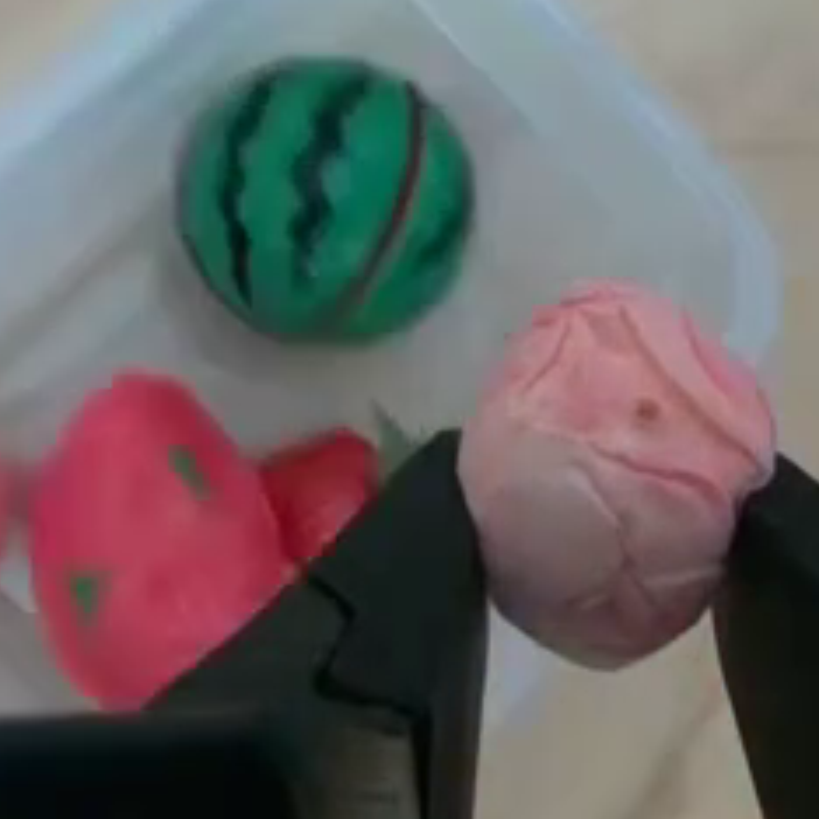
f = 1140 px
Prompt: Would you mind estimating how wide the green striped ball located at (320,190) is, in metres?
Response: approximately 0.058 m

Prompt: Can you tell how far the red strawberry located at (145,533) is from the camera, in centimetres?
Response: approximately 20.2 cm

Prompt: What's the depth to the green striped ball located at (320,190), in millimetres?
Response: approximately 212 mm

